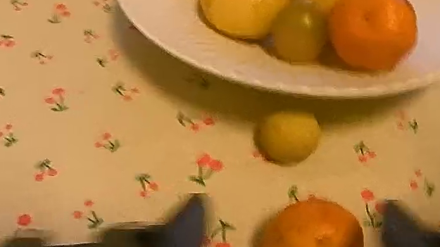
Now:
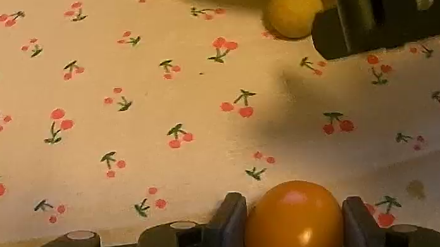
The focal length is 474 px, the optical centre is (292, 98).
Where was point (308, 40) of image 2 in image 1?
[299, 166]
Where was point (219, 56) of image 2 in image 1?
[201, 176]
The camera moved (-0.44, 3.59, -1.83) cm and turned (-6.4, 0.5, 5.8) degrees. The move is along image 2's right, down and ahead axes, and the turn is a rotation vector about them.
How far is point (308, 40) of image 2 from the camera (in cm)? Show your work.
Match in image 1: (299, 166)
Lens distortion: small
Without the rotation = (299, 166) rotated by (6.4, -0.5, -5.8) degrees = (299, 112)
Parallax in y = 112 - 40 = 72 px
Pixels from centre = 112 - 98 = 14 px
Depth = (focal length × move down - pixels from centre × move ahead) / parallax = (474 × 3.59 - 14 × (-1.83)) / 72 = (1701.66 - (-25.62)) / 72 = 1727.28 / 72 = 24.0 cm
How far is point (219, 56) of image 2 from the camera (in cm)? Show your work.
Match in image 1: (201, 176)
Lens distortion: small
Without the rotation = (201, 176) rotated by (6.4, -0.5, -5.8) degrees = (204, 131)
Parallax in y = 131 - 56 = 75 px
Pixels from centre = 131 - 98 = 33 px
Depth = (focal length × move down - pixels from centre × move ahead) / parallax = (474 × 3.59 - 33 × (-1.83)) / 75 = (1701.66 - (-60.39)) / 75 = 1762.05 / 75 = 23.5 cm
